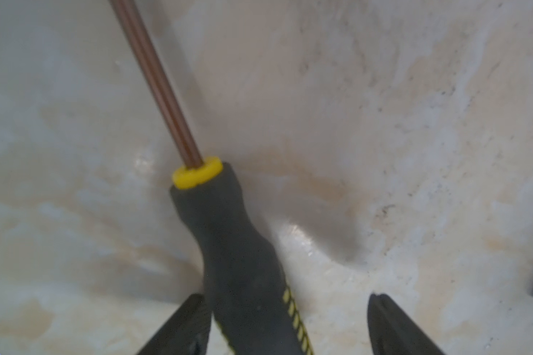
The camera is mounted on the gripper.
I'm trying to aim at the brown shaft — tell me the sideways and up/down shift. In inches, please. Leave out the unit. Count right and down as positive.
(-1.1, -2.6)

